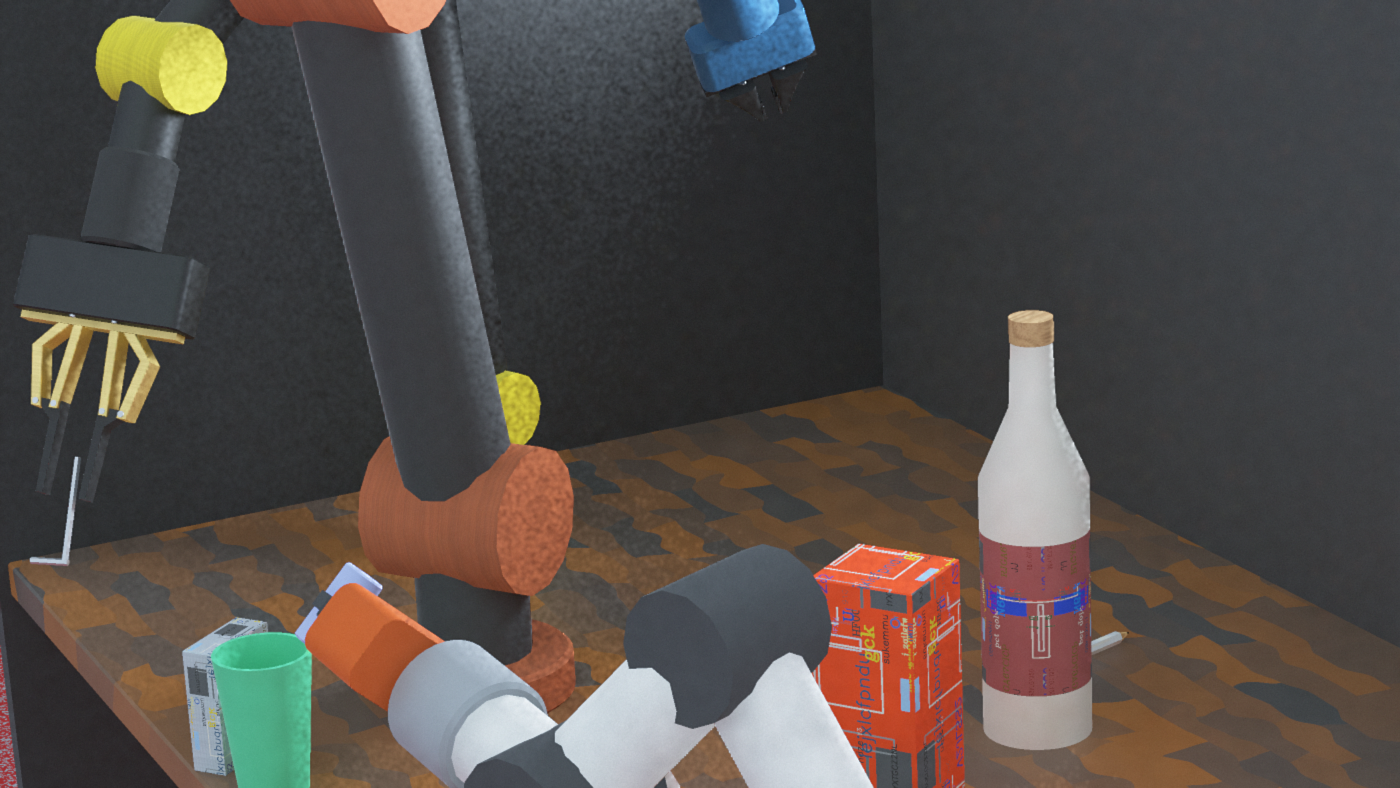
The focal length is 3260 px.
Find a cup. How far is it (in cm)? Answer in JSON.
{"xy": [266, 708], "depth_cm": 219.4}
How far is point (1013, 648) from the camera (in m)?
2.235
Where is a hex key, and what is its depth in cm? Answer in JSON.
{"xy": [68, 526], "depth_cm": 233.5}
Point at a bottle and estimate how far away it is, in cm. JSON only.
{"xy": [1035, 560], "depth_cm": 221.0}
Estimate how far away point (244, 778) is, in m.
2.222
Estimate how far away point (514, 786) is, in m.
1.728
